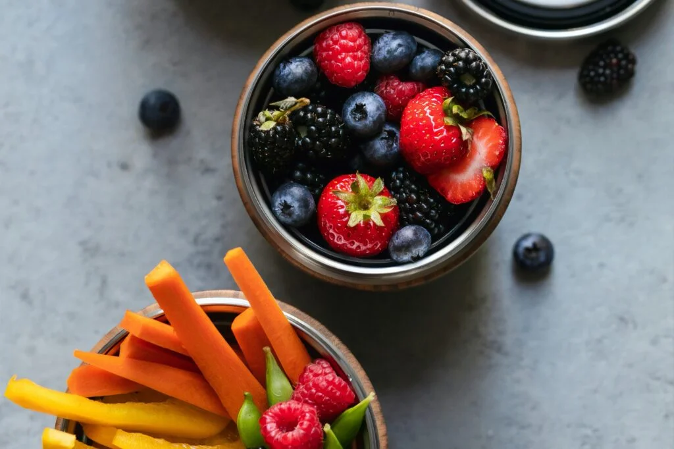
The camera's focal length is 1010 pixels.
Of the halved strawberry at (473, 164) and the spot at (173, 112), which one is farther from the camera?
the spot at (173, 112)

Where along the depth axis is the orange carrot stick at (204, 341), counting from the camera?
~0.358 meters

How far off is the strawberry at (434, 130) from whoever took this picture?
~0.365 meters

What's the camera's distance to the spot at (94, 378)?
~0.364 meters

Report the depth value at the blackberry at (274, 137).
~0.370 meters

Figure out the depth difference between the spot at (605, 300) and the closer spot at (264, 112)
~0.065 meters

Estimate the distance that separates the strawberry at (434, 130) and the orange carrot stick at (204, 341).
~0.112 meters

